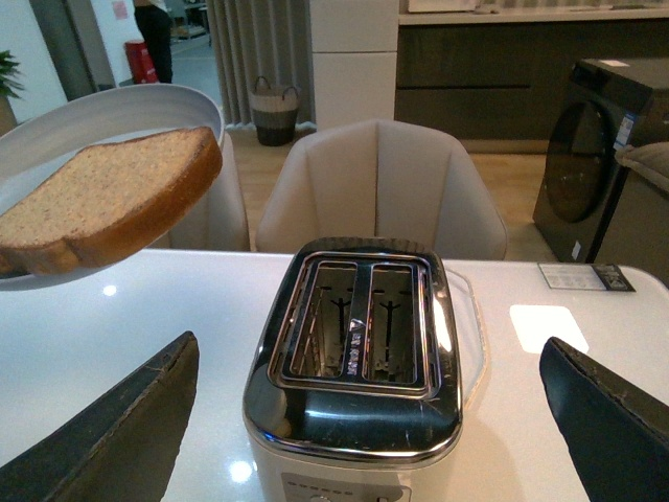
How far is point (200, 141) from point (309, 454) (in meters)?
0.196

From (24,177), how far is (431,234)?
2.381 feet

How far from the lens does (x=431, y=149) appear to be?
84.4 cm

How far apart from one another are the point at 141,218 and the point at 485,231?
0.716 metres

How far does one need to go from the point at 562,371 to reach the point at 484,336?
1.699ft

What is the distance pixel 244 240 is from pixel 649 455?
86.1 centimetres

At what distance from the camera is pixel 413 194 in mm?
875

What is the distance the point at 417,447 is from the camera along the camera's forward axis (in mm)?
251

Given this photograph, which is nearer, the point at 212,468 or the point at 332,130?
the point at 212,468

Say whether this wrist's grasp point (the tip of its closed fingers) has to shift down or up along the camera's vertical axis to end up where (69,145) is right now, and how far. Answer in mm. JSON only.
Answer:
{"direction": "up", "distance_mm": 110}

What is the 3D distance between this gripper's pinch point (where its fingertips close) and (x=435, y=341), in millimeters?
235

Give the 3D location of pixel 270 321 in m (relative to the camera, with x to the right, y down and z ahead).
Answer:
(-0.053, 0.055, 0.346)

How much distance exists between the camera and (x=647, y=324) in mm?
601

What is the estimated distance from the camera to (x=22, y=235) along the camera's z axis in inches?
8.49

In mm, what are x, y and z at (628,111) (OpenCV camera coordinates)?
(1039, -511, 1455)

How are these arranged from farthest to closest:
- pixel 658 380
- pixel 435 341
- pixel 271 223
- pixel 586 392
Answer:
pixel 271 223 > pixel 658 380 > pixel 435 341 > pixel 586 392

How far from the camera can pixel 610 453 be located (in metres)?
0.079

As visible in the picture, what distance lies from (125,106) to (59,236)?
170 millimetres

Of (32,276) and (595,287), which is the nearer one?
(32,276)

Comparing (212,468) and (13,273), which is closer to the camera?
(13,273)

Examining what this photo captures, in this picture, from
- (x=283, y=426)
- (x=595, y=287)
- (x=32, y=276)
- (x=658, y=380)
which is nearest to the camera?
(x=32, y=276)

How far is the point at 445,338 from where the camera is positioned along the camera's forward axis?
323 mm

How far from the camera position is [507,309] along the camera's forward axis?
633 mm

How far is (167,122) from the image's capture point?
1.059 feet

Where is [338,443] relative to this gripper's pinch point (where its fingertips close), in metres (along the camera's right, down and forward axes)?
(-0.006, 0.093, 0.154)

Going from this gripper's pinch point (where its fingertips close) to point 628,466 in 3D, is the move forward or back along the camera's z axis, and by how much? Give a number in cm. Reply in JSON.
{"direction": "back", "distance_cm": 2.6}

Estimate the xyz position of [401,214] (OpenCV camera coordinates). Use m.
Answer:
(0.145, -0.088, 0.895)
